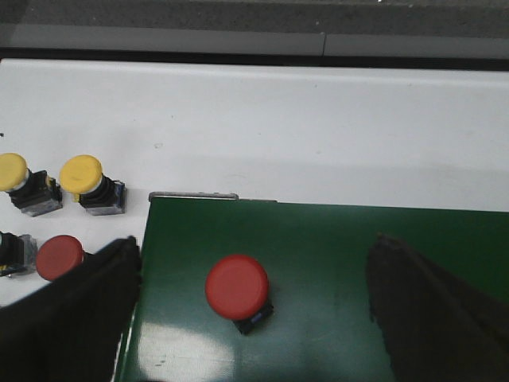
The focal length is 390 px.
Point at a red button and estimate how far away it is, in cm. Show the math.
Pixel: (237, 280)
Edge pixels: (214, 310), (259, 265)
Apparent span = √((259 − 214)² + (310 − 265)²) = 64 px
Physical span ≈ 3.9 cm
Depth = focal length × physical span / apparent span = 390 × 3.9 / 64 = 23.8 cm
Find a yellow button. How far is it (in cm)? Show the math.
Pixel: (82, 171)
Edge pixels: (60, 174), (101, 174)
Apparent span = 101 − 60 = 41 px
Physical span ≈ 3.6 cm
Depth = focal length × physical span / apparent span = 390 × 3.6 / 41 = 34.2 cm
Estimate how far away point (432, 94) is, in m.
0.45
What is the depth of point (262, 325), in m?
0.29
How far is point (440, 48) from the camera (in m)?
0.44
